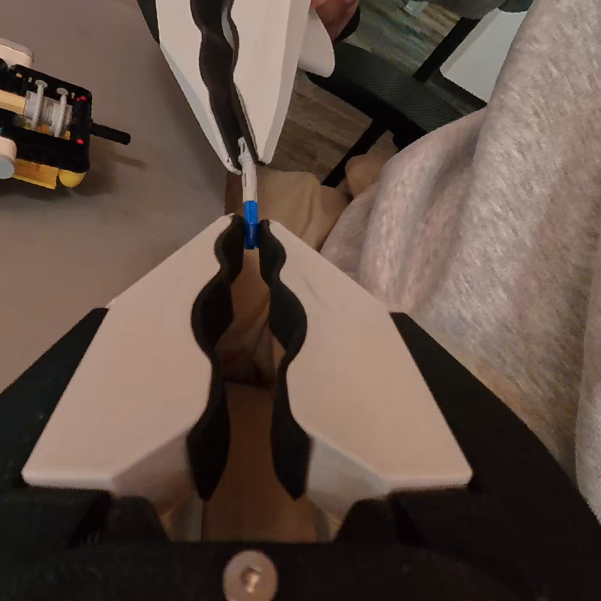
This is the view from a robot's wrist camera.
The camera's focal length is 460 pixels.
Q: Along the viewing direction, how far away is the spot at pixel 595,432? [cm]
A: It's roughly 15.2 cm from the lens.
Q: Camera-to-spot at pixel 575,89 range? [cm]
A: The camera is 19.9 cm from the spot at pixel 575,89.
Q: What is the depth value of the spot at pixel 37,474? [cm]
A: Close to 6.3 cm.
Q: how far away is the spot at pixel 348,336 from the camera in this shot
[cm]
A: Depth: 9.0 cm.
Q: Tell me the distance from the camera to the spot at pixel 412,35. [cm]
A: Approximately 300.2 cm.
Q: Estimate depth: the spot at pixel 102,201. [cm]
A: Close to 20.0 cm.
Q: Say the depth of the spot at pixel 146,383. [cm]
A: It's roughly 7.7 cm from the lens.
